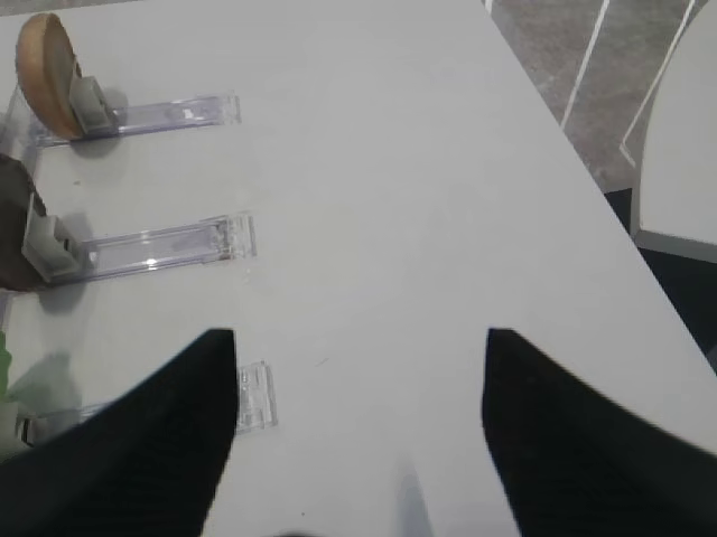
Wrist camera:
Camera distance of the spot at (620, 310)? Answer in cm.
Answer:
Approximately 36.5 centimeters.
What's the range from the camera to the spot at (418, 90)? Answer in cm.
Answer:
Approximately 50.9 centimeters.
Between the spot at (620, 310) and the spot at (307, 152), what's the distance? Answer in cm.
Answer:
Approximately 26.5 centimeters.
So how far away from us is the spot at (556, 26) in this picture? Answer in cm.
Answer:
Approximately 189.2 centimeters.
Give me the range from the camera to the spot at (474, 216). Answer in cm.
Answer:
Approximately 41.5 centimeters.
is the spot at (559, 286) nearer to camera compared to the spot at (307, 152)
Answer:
Yes.
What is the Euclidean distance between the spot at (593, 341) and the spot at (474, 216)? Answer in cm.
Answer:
Approximately 12.3 centimeters.
